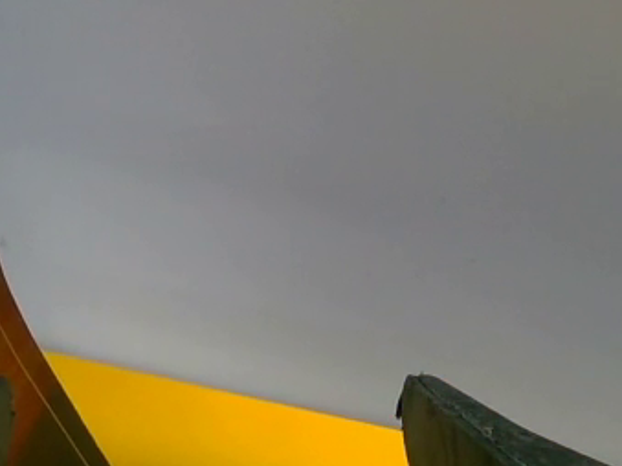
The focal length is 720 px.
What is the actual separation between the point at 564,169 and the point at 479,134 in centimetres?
4.1

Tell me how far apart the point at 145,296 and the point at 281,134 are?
0.16m

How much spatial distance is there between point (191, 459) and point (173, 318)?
0.790 feet

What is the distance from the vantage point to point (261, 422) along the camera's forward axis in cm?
23.6

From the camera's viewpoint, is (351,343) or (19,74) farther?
(351,343)

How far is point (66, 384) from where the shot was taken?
240mm

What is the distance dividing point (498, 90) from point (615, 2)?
0.05 meters

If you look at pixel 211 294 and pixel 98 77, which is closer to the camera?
pixel 98 77

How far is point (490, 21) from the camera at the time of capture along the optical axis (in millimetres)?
291

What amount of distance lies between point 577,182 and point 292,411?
0.18 m

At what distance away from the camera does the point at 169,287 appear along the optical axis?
0.44m

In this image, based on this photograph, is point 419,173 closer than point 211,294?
Yes

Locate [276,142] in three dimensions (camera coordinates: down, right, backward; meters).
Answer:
(-0.043, -0.017, -0.350)

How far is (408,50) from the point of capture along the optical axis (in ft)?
1.00

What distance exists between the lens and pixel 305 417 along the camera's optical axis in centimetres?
24.0

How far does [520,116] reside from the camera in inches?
12.50

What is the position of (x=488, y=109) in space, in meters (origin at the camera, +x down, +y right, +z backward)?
(-0.051, 0.074, -0.318)

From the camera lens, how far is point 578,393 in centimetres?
44.0

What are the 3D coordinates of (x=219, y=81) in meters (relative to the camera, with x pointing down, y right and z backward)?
(-0.068, -0.042, -0.332)

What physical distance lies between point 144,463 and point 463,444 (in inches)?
5.58

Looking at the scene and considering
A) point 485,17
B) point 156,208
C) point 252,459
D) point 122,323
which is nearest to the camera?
point 252,459

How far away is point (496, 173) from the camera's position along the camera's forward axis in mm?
341

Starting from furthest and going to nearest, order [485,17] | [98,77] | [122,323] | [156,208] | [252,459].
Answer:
[122,323] > [156,208] > [98,77] > [485,17] > [252,459]
